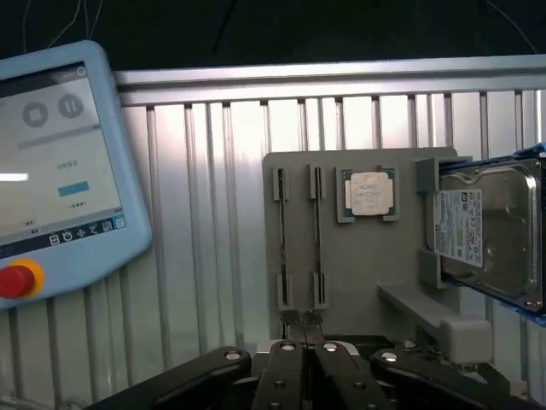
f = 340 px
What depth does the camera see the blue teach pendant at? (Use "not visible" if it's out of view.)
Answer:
approximately 32.0 cm
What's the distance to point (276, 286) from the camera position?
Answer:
approximately 34.9 cm
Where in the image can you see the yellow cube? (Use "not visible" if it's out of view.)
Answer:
not visible
